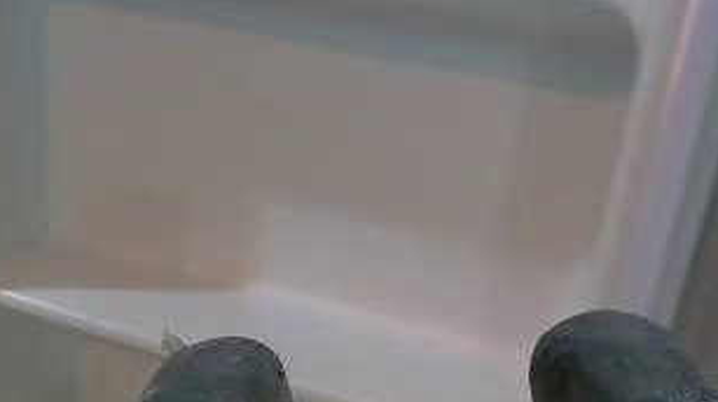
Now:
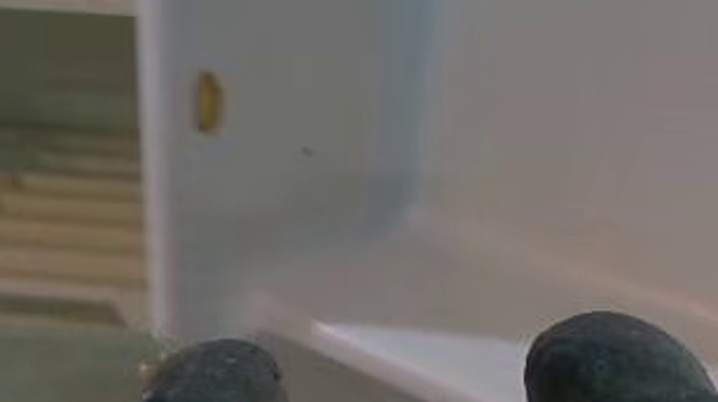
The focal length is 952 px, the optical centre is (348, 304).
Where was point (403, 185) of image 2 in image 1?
[47, 215]
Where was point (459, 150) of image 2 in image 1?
[73, 195]
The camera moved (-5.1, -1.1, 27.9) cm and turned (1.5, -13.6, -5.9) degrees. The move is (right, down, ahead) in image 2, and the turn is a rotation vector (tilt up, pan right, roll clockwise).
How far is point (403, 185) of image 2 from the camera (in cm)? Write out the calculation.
Same point in image 1: (47, 215)
Lens distortion: small
Without the rotation = (47, 215) rotated by (-1.5, 13.6, 5.9) degrees = (291, 226)
Shift in x = 291 - 403 = -112 px
Pixels from centre = 291 - 348 = -57 px
Depth = (focal length * move right - pixels from centre * move ahead) / shift = (952 * (-5.1) - (-57) * 27.9) / (-112) = (-4855.2 - (-1590.3)) / (-112) = -3264.9 / (-112) = 29.2 cm
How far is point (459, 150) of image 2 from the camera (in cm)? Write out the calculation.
Same point in image 1: (73, 195)
Lens distortion: small
Without the rotation = (73, 195) rotated by (-1.5, 13.6, 5.9) degrees = (317, 209)
Shift in x = 317 - 459 = -142 px
Pixels from centre = 317 - 348 = -31 px
Depth = (focal length * move right - pixels from centre * move ahead) / shift = (952 * (-5.1) - (-31) * 27.9) / (-142) = (-4855.2 - (-864.9)) / (-142) = -3990.3 / (-142) = 28.1 cm
